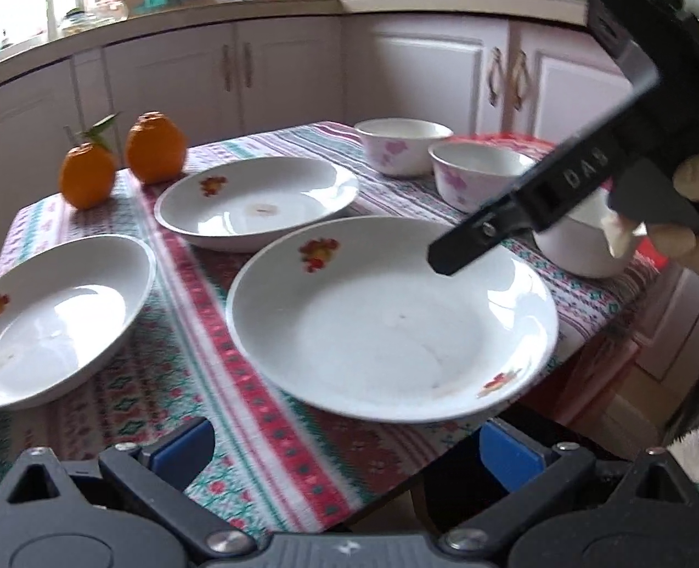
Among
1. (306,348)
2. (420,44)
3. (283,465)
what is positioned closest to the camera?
(283,465)

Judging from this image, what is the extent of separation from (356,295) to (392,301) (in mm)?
24

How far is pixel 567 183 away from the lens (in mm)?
133

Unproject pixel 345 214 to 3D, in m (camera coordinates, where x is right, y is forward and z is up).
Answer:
(-0.004, 0.383, 0.065)

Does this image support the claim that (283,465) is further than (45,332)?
No

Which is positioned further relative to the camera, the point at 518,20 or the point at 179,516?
the point at 518,20

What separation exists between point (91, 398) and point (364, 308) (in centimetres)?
17.8

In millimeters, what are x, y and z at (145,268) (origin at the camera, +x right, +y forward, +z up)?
(-142, 260, 14)

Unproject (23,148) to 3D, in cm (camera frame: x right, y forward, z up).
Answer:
(-84.5, 77.4, 38.0)

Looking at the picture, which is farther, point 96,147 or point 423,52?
point 423,52

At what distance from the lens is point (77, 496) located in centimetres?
6.1

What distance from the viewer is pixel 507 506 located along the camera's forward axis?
2.55 inches

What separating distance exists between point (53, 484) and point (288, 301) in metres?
0.192

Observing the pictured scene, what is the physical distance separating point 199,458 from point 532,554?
10.0cm

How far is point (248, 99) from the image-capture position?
1.132m

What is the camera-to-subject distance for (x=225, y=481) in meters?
0.160

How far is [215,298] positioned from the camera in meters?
0.273

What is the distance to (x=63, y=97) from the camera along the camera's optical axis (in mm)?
789

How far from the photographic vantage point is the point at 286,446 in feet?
0.582

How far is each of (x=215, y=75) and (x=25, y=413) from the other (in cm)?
110.8

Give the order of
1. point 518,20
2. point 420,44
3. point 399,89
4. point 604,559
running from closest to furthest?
point 604,559 < point 518,20 < point 420,44 < point 399,89

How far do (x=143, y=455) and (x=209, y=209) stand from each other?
13.00 inches

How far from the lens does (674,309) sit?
678 mm
